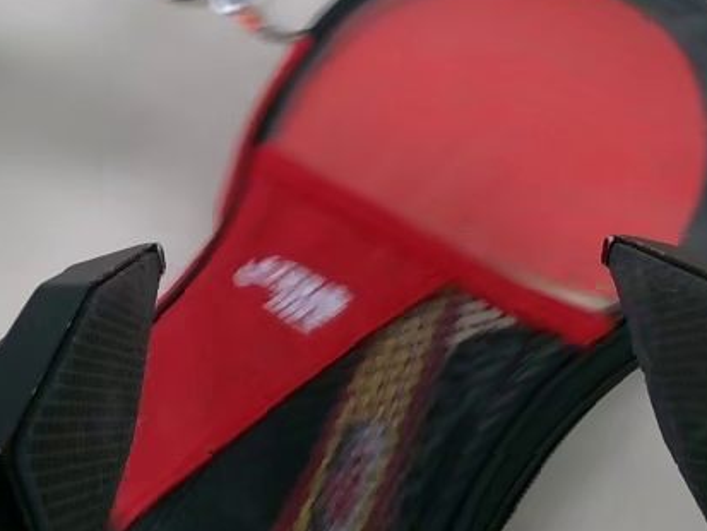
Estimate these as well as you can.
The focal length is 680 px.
| the striped handle located at (365,465) distance to camera (millimeters) | 186 |
| camera-nearest of the spot at pixel (625,302) and the spot at pixel (526,408) | spot at pixel (625,302) |
| est. distance the spot at pixel (348,429) to the striped handle located at (365,465) (millimeters) | 10 |
| the spot at pixel (480,281) depth value (millimeters) | 210 |
| distance from the spot at pixel (658,0) to the spot at pixel (480,281) (millimeters) | 150 |
| depth at the spot at pixel (658,0) (millimeters) | 269 |
